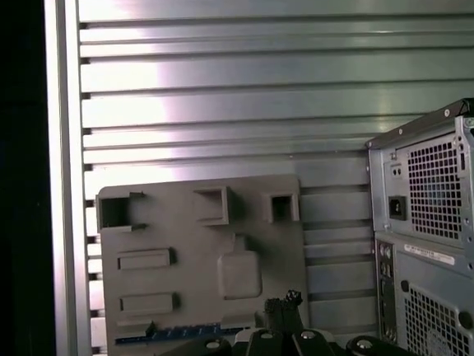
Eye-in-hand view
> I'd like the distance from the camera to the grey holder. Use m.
Roughly 0.351 m
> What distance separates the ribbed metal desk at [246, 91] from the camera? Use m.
Roughly 0.368 m
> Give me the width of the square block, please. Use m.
Roughly 0.028 m
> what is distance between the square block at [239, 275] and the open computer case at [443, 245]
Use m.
Roughly 0.155 m
